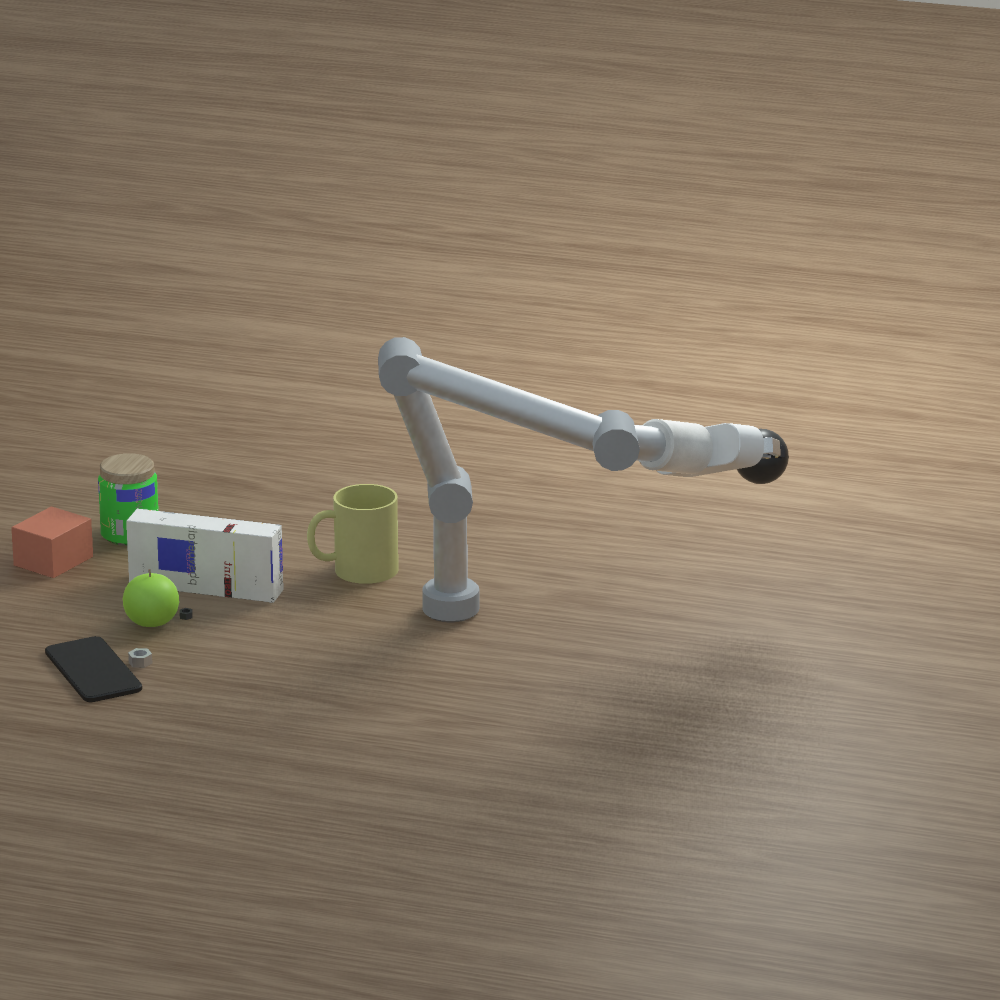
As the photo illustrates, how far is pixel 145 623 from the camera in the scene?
483.1cm

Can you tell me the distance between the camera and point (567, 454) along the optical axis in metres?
5.338

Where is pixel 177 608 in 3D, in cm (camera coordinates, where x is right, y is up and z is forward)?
(-40.2, -13.5, 484.7)

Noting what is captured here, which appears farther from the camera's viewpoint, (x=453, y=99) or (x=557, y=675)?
(x=453, y=99)

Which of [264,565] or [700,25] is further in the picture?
[700,25]

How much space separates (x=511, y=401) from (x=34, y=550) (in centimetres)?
71.4

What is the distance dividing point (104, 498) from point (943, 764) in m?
1.198

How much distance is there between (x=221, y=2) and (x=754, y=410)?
2.134m

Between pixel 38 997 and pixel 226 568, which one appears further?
pixel 226 568

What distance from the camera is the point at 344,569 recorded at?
16.307 ft

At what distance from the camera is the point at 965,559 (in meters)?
5.028

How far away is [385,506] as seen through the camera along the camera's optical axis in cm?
493.5

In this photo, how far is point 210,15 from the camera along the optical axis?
7.177 m

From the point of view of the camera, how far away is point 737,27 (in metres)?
7.101

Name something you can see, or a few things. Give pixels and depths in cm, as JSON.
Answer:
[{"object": "box", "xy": [52, 542], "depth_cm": 496.3}, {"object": "jar", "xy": [125, 493], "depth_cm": 503.5}]

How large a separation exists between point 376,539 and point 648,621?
1.201 ft

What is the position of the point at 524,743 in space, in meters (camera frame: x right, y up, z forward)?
(0.029, -0.286, 4.570)

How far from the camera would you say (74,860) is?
4321 mm
